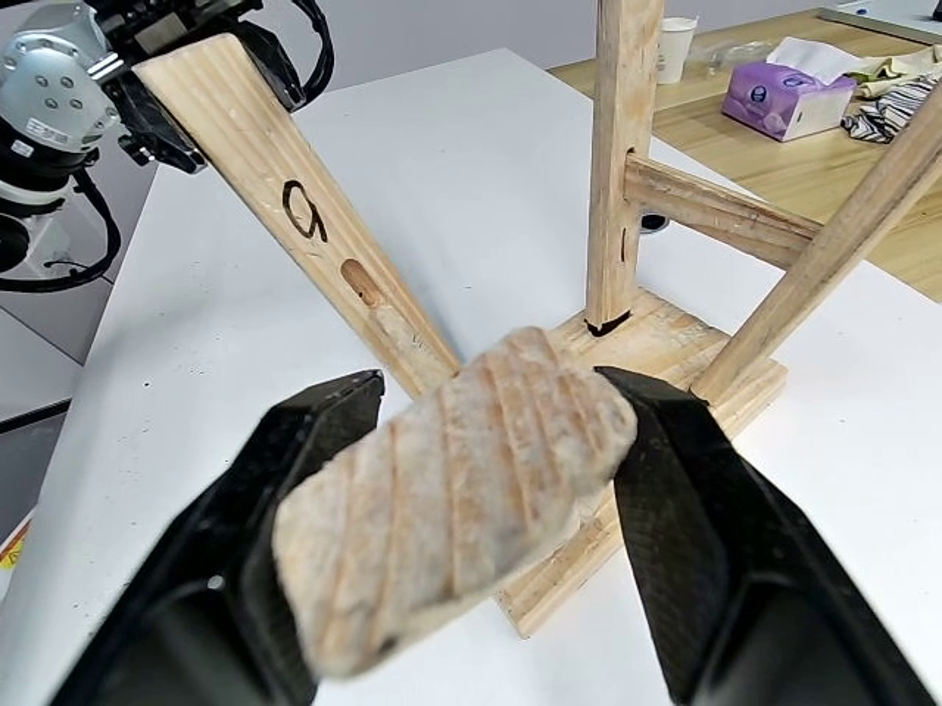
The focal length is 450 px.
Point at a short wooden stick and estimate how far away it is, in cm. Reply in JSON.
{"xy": [898, 190], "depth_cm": 13.8}
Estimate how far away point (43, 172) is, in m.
0.249
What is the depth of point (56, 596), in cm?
28.0
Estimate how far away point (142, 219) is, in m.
0.621
